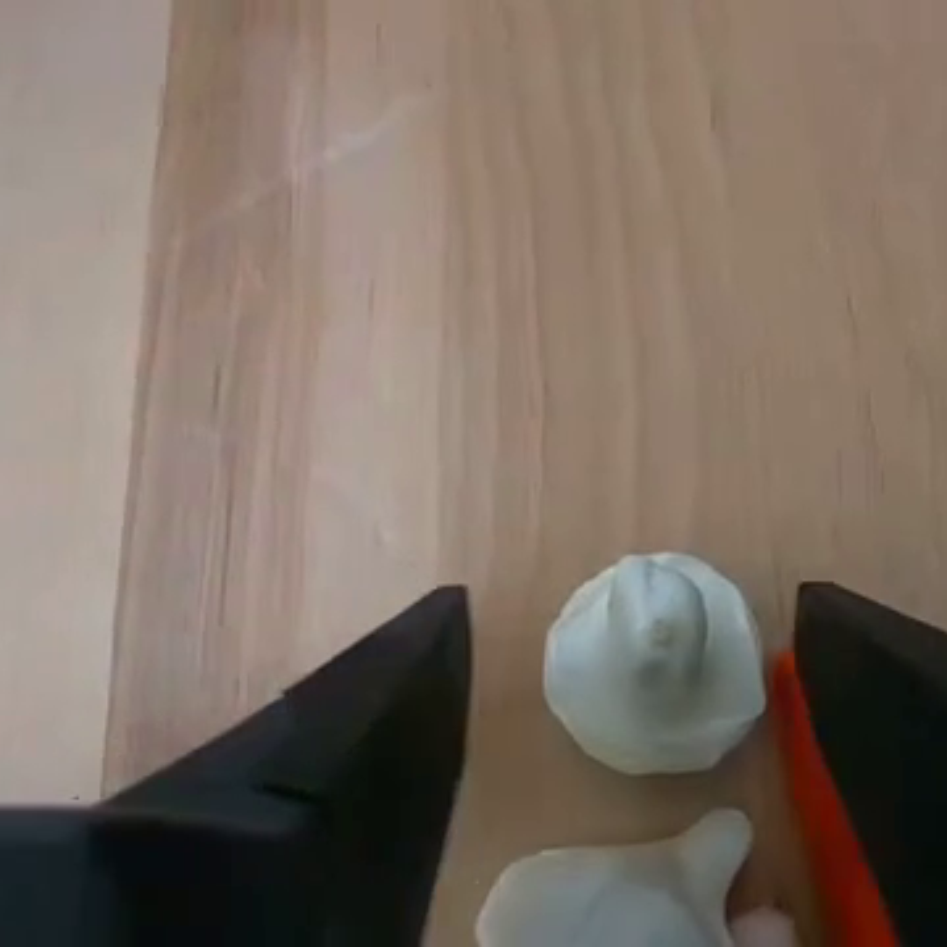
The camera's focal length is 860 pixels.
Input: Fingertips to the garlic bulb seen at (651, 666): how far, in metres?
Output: Approximately 0.006m.
